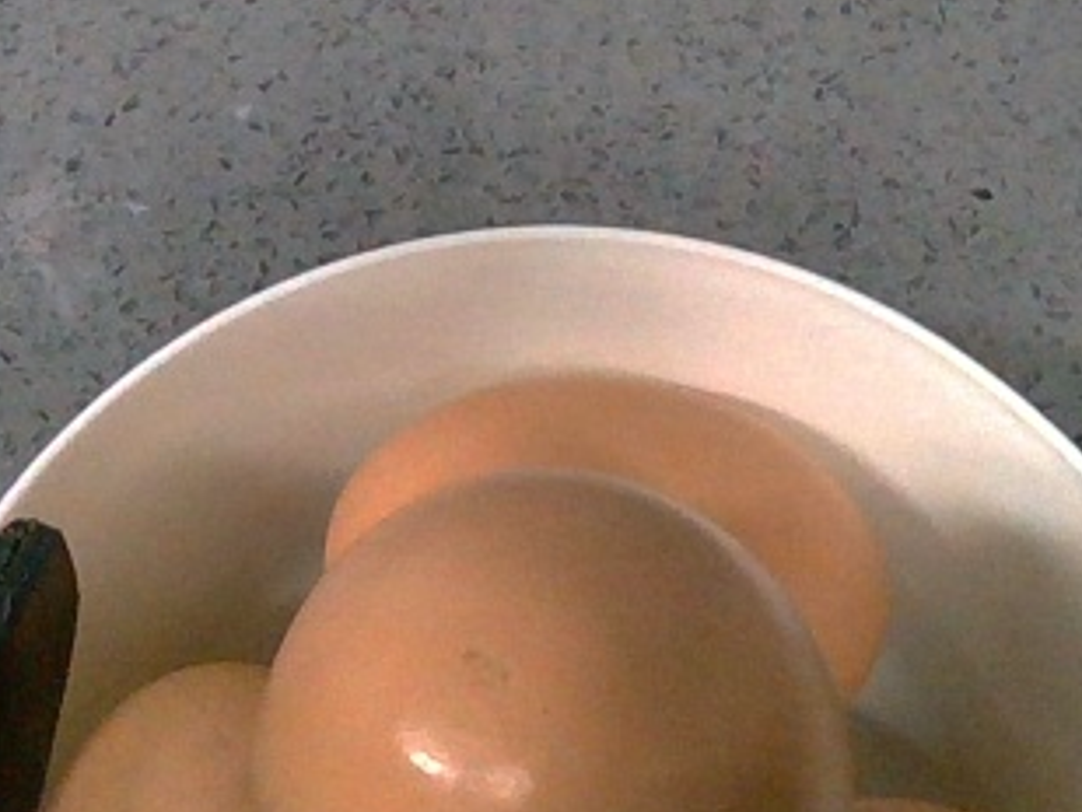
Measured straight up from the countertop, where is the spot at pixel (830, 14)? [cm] The spot at pixel (830, 14) is 0.0 cm above the countertop.
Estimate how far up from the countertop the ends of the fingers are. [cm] The tool tip's height over the countertop is 7.0 cm.
